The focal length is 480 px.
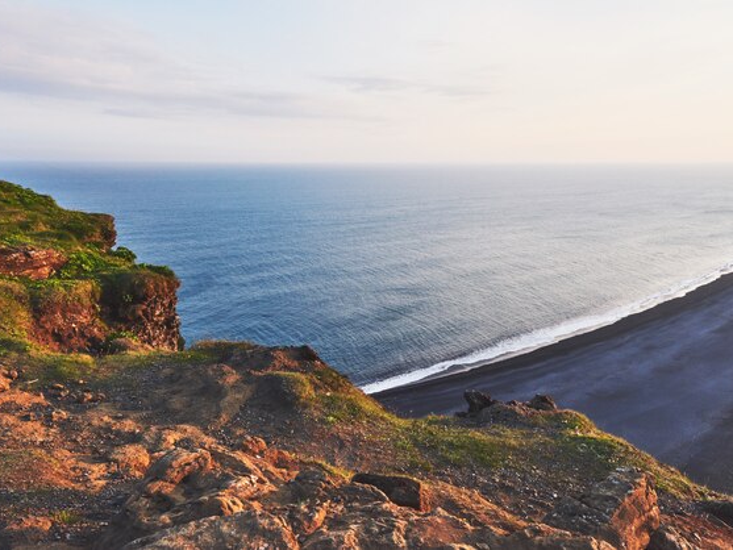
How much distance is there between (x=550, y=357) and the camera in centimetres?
5896

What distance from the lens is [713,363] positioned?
5660 cm

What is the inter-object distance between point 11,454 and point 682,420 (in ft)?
170

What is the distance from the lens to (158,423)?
839 inches

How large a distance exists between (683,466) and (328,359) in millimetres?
35741

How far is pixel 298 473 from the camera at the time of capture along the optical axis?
49.5 feet

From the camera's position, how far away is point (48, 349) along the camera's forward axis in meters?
27.3

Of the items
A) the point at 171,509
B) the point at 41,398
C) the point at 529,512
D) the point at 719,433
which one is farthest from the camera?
the point at 719,433

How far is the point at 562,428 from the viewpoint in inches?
1014

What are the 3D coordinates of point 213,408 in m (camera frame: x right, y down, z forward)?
(-7.25, 6.37, 23.01)

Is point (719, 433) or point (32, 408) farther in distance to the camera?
point (719, 433)

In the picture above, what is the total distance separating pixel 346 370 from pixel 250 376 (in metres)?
29.7

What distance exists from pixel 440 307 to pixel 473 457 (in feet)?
170

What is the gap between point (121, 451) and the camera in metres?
17.5

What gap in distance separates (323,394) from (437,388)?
28.3 meters

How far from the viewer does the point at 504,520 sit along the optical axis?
14.3m

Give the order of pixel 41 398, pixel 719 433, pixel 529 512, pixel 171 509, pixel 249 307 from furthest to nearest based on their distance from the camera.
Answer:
pixel 249 307, pixel 719 433, pixel 41 398, pixel 529 512, pixel 171 509

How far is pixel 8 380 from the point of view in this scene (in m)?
21.9

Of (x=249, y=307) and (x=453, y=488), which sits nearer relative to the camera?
(x=453, y=488)

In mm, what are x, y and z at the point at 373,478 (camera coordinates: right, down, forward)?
(207, 6131, 14456)

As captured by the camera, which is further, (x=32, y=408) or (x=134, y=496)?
(x=32, y=408)

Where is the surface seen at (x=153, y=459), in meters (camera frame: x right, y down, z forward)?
(-7.74, 6.73, 17.62)

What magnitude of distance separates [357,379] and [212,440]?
111 ft
